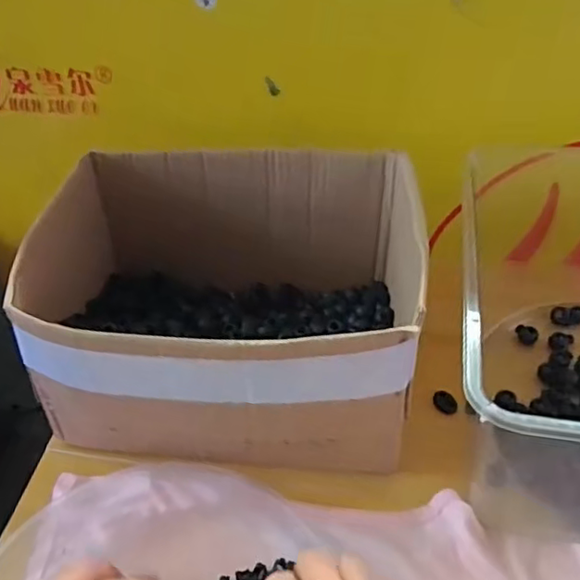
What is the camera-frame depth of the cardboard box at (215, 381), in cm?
47.6
